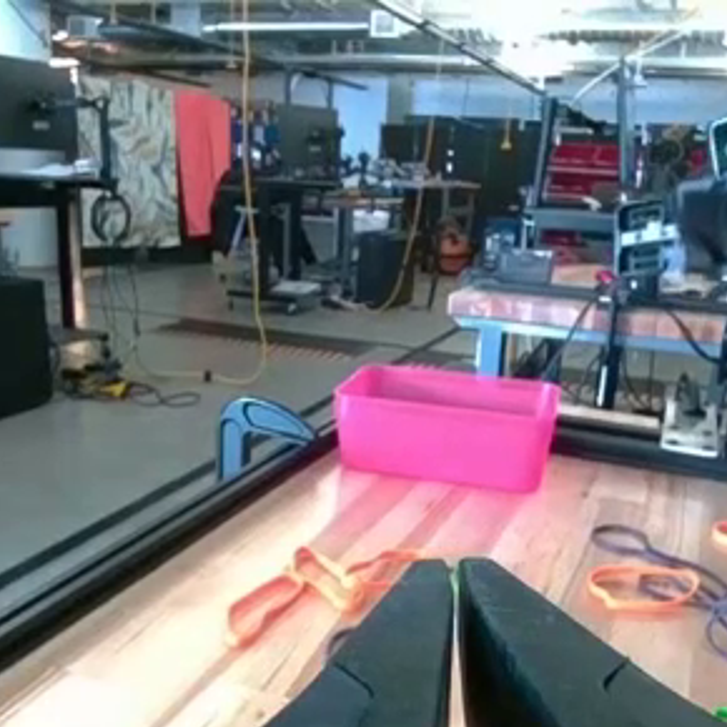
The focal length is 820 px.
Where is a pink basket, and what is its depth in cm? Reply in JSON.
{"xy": [434, 424], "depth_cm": 65.8}
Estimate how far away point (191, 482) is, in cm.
297.7
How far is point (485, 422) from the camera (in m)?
0.647
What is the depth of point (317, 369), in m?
4.510
